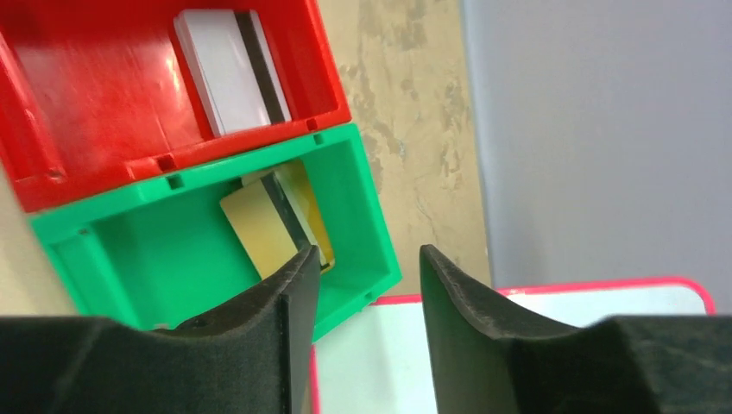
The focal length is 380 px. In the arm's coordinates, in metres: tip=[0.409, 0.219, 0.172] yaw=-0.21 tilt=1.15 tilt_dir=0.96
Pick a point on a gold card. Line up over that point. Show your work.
Gold card: at (254, 228)
Where the gripper would land: (225, 250)
Error right in the picture ≈ 0.017 m
Error up in the picture ≈ 0.016 m
Picture right, in the arm's axes = (cos(yaw), sin(yaw)) = (cos(-0.21), sin(-0.21)) = (0.978, -0.208)
Picture up, in the arm's axes = (-sin(yaw), cos(yaw)) = (0.208, 0.978)
Move = error right · picture right + error up · picture up = 0.017 · (0.978, -0.208) + 0.016 · (0.208, 0.978) = (0.020, 0.012) m
Target = tip + move = (0.409, 0.219) + (0.020, 0.012) = (0.429, 0.231) m
Length of the move = √(0.020² + 0.012²) = 0.023 m
Lined up before the move (within 0.02 m)? 0.023 ≥ 0.02, so no
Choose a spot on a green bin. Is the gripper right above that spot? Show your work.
Green bin: at (146, 259)
Where the gripper would land: (225, 250)
Error right in the picture ≈ -0.049 m
Error up in the picture ≈ -0.005 m
Picture right, in the arm's axes = (cos(yaw), sin(yaw)) = (cos(-0.21), sin(-0.21)) = (0.978, -0.208)
Picture up, in the arm's axes = (-sin(yaw), cos(yaw)) = (0.208, 0.978)
Move = error right · picture right + error up · picture up = -0.049 · (0.978, -0.208) + (-0.005) · (0.208, 0.978) = (-0.049, 0.005) m
Target = tip + move = (0.409, 0.219) + (-0.049, 0.005) = (0.360, 0.224) m
Length of the move = √((-0.049)² + 0.005²) = 0.049 m
Lined up (within 0.02 m)? 0.049 ≥ 0.02, so no
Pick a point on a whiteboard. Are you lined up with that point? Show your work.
Whiteboard: at (380, 360)
Where the gripper would land: (225, 250)
Error right in the picture ≈ 0.102 m
Error up in the picture ≈ -0.084 m
Picture right, in the arm's axes = (cos(yaw), sin(yaw)) = (cos(-0.21), sin(-0.21)) = (0.978, -0.208)
Picture up, in the arm's axes = (-sin(yaw), cos(yaw)) = (0.208, 0.978)
Move = error right · picture right + error up · picture up = 0.102 · (0.978, -0.208) + (-0.084) · (0.208, 0.978) = (0.082, -0.103) m
Target = tip + move = (0.409, 0.219) + (0.082, -0.103) = (0.491, 0.116) m
Length of the move = √(0.082² + (-0.103)²) = 0.132 m
Lined up (within 0.02 m)? 0.132 ≥ 0.02, so no
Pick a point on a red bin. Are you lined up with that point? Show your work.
Red bin: at (95, 95)
Where the gripper would land: (225, 250)
Error right in the picture ≈ -0.082 m
Error up in the picture ≈ 0.093 m
Picture right, in the arm's axes = (cos(yaw), sin(yaw)) = (cos(-0.21), sin(-0.21)) = (0.978, -0.208)
Picture up, in the arm's axes = (-sin(yaw), cos(yaw)) = (0.208, 0.978)
Move = error right · picture right + error up · picture up = -0.082 · (0.978, -0.208) + 0.093 · (0.208, 0.978) = (-0.061, 0.108) m
Target = tip + move = (0.409, 0.219) + (-0.061, 0.108) = (0.348, 0.327) m
Length of the move = √((-0.061)² + 0.108²) = 0.124 m
Lined up (within 0.02 m)? 0.124 ≥ 0.02, so no
